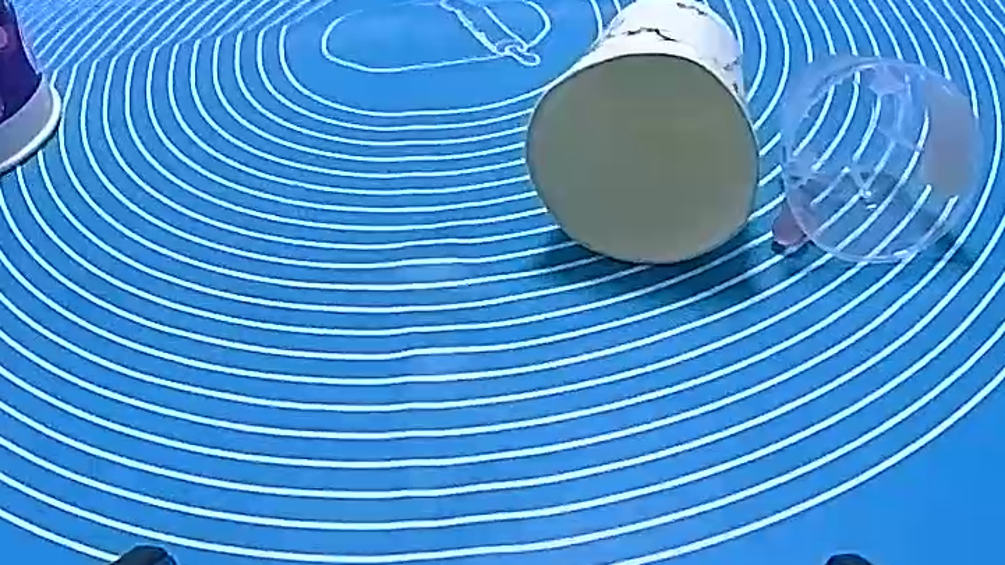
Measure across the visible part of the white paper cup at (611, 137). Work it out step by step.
True size ~ 6.6 cm
Edges: (525, 152), (750, 115)
Size in pixels = sqrt((750 - 525)**2 + (152 - 115)**2) = 228 px
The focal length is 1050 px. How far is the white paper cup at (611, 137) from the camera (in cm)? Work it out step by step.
Depth = focal length * true size / size in pixels = 1050 * 6.6 / 228 = 30.4 cm
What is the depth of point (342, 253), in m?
0.330
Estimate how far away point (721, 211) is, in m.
0.300
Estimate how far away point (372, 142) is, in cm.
37.5
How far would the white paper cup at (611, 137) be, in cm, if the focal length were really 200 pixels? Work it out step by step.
Depth = focal length * true size / size in pixels = 200 * 6.6 / 228 = 5.8 cm
